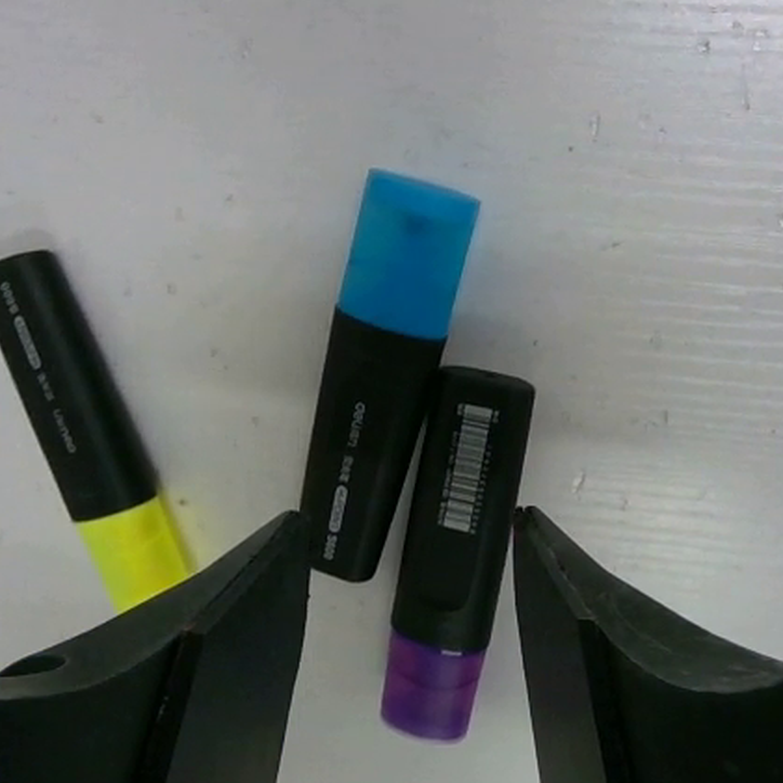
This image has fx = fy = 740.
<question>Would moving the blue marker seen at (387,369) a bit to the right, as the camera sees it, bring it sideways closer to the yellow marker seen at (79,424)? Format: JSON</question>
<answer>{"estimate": "no"}</answer>
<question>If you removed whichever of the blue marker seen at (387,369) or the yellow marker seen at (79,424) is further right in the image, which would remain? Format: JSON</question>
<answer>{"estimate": "the yellow marker"}</answer>
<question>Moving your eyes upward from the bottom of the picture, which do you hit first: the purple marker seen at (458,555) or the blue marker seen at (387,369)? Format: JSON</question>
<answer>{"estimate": "the purple marker"}</answer>
